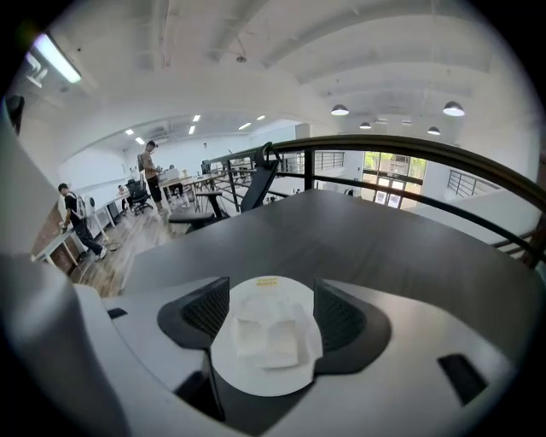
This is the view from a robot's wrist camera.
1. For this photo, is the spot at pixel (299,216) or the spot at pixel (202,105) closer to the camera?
spot at pixel (299,216)
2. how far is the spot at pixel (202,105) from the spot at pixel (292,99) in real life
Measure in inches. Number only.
119.1
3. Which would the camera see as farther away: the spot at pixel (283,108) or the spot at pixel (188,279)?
spot at pixel (283,108)
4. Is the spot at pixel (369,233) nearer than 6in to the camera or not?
No
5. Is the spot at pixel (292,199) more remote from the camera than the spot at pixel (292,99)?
No
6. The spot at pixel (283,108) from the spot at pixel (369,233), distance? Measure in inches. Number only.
194.1
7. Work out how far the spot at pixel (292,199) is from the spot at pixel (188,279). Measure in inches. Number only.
16.7
